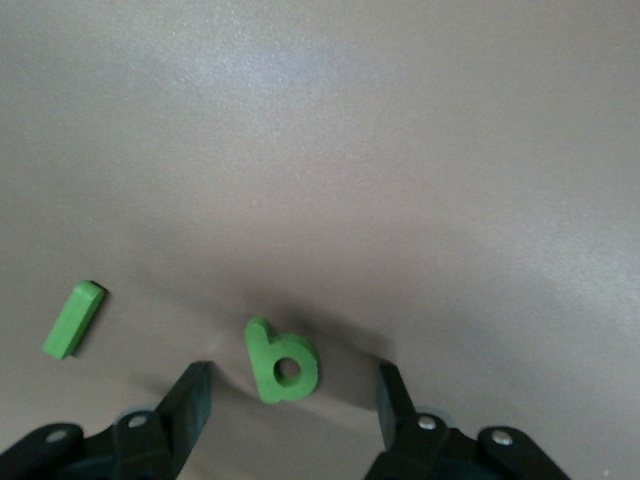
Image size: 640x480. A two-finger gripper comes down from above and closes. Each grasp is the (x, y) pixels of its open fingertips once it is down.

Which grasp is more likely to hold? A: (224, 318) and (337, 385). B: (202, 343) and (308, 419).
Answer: A

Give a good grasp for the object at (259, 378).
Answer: [[219, 408], [341, 308]]

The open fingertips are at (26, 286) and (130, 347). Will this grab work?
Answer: Yes

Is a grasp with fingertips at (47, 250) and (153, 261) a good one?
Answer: No

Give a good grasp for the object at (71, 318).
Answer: [[42, 296], [115, 337]]

